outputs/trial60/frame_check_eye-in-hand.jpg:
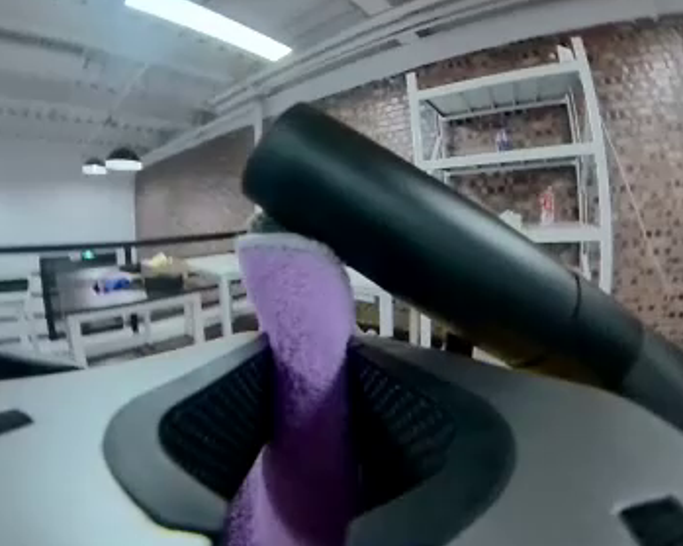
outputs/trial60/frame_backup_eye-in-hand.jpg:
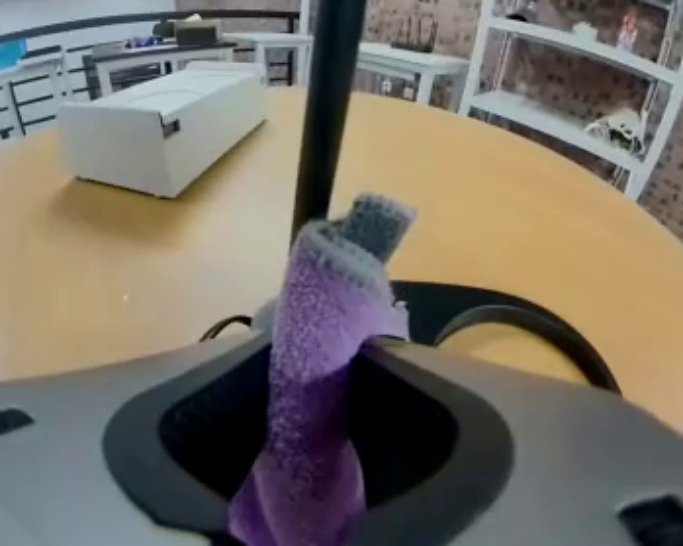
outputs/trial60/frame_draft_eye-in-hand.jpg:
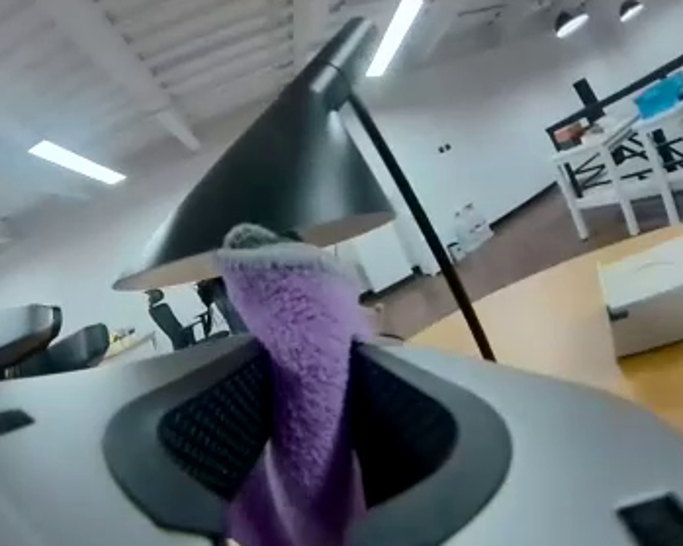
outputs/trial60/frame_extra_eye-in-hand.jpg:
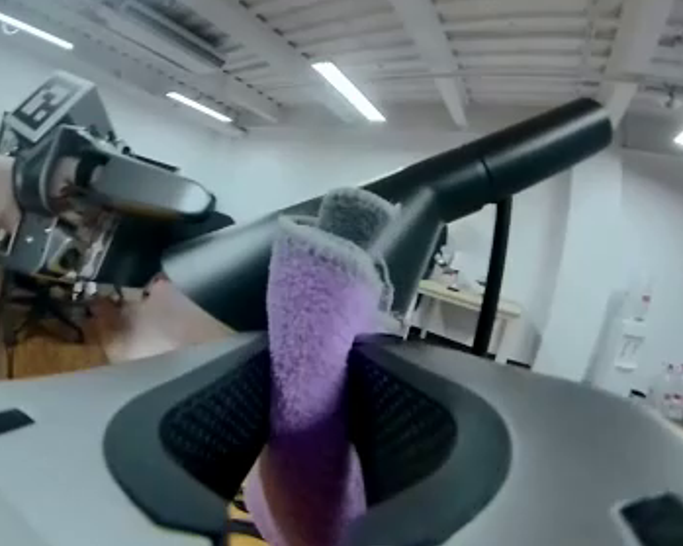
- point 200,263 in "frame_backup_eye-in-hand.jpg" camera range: 0.19 metres.
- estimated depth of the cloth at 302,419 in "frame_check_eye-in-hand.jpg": 0.11 metres.
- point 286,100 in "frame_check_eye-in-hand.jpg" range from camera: 2.83 metres.
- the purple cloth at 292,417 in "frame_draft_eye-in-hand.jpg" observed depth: 0.10 metres.
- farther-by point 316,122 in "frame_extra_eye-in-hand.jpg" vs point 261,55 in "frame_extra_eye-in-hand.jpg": 1.80 metres.
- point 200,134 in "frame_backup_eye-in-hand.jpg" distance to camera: 0.24 metres.
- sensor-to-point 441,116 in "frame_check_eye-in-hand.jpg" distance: 1.90 metres.
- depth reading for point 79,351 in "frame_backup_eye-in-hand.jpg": 0.13 metres.
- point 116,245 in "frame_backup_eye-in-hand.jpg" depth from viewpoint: 0.19 metres.
